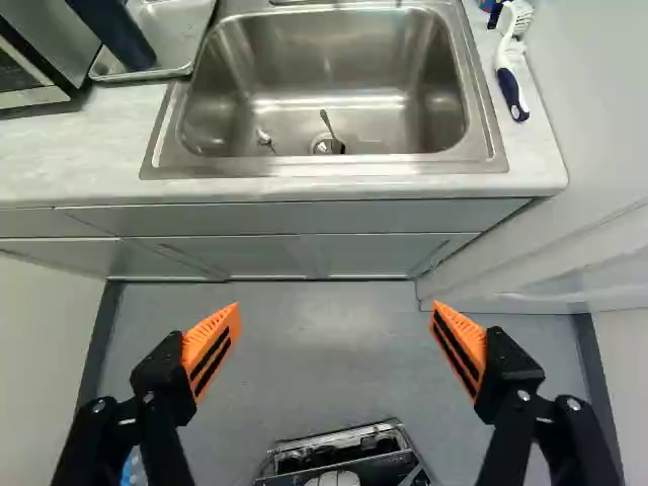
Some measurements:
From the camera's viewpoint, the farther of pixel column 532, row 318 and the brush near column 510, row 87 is pixel column 532, row 318.
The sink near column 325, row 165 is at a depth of 40.3 cm.
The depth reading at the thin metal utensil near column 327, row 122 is 68.3 cm.
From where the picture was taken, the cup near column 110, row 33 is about 40.7 cm away.
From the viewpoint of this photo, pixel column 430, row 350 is 108.3 cm away.
